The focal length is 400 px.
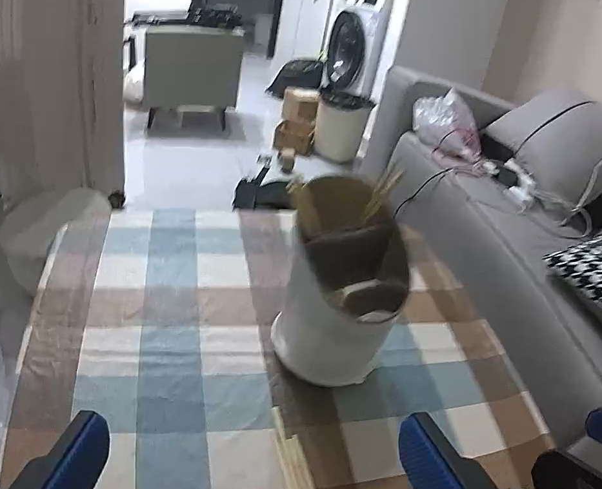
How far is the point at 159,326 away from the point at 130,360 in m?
0.054

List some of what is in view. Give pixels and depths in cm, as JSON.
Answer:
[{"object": "white utensil holder", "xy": [341, 306], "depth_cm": 31.1}, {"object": "grey sofa", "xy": [574, 235], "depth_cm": 87.8}, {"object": "white suitcase", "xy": [46, 87], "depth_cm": 73.3}, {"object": "checked tablecloth", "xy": [175, 351], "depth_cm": 37.3}]

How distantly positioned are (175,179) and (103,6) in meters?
0.704

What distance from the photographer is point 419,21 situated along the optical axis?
1.486 m

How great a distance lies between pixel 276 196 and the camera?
1.207 metres

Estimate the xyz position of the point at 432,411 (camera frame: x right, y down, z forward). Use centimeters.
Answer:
(14.5, 17.1, 38.0)

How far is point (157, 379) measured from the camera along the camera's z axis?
342 millimetres

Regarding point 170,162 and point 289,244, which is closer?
point 289,244

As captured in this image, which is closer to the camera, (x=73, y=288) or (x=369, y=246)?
(x=369, y=246)

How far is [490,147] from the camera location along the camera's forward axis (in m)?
1.142

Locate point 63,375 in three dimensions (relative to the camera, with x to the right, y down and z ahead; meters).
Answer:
(-0.227, 0.120, 0.317)

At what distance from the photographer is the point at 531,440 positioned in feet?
1.213

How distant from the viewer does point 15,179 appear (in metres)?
0.897

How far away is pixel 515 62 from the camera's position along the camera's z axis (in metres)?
1.494

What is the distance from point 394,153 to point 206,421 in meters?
1.057

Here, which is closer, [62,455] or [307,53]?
[62,455]

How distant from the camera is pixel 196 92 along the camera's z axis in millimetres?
1644

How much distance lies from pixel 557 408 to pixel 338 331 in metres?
0.539
